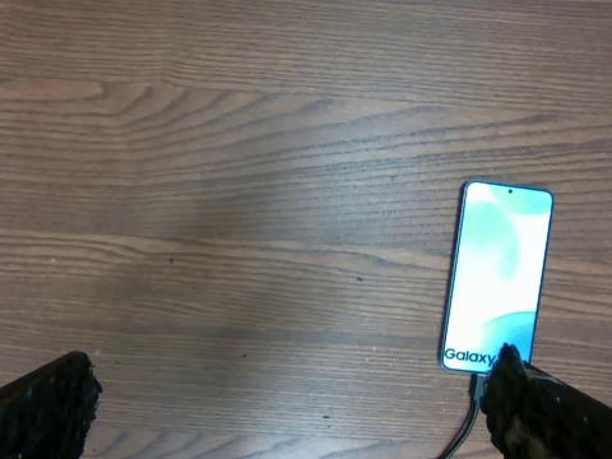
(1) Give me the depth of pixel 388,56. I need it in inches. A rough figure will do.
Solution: The camera is 13 inches from pixel 388,56.
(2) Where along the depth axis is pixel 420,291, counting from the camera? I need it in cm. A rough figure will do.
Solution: That's 35 centimetres.
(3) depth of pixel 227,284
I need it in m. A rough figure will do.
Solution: That's 0.34 metres.
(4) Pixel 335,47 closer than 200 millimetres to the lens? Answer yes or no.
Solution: no
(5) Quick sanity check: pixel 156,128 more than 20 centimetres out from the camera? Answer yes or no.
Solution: yes
